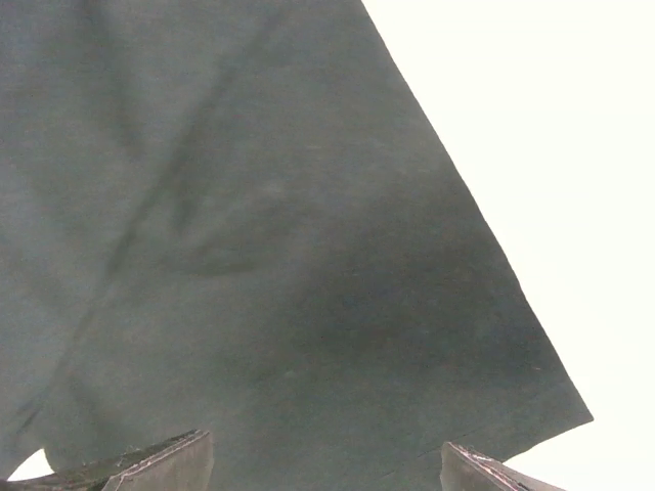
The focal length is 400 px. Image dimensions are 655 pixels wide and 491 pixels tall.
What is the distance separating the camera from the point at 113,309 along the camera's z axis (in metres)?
0.167

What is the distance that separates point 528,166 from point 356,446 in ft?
0.460

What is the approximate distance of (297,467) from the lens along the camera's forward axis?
0.182 m

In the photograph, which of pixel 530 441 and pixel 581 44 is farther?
pixel 530 441

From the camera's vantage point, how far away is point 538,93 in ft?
0.499

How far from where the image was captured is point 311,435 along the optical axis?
0.587ft

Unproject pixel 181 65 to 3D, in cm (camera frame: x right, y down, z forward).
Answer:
(-5.3, -6.6, 14.8)

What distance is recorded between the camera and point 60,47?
14.7cm

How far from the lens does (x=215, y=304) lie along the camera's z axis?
6.56 inches

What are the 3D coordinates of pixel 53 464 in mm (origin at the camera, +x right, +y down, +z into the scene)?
(-123, 100, 180)

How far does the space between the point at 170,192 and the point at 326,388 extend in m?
0.105

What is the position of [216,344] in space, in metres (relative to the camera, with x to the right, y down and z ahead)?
(-0.046, 0.042, 0.170)

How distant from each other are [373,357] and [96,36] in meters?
0.165

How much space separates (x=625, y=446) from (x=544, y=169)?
0.134 meters

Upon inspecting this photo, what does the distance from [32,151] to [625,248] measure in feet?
0.787

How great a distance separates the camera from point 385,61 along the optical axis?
0.150 metres

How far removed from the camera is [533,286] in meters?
0.167

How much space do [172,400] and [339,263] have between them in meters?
0.094

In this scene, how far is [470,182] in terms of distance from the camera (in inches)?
6.21
